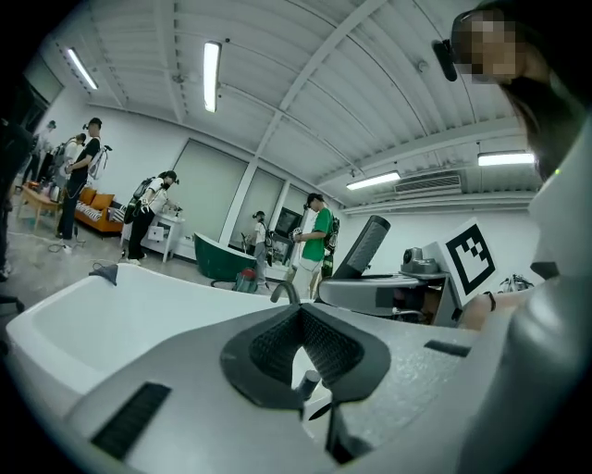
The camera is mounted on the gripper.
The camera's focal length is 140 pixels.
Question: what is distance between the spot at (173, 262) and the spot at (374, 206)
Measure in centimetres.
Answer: 470.8

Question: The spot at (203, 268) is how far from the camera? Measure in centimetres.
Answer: 221.9

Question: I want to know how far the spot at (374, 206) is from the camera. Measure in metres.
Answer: 3.345

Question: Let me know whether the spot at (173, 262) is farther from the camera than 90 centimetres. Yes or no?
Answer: yes

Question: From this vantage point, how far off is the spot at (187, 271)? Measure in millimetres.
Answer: 2080

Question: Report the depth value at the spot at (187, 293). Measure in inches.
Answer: 23.7

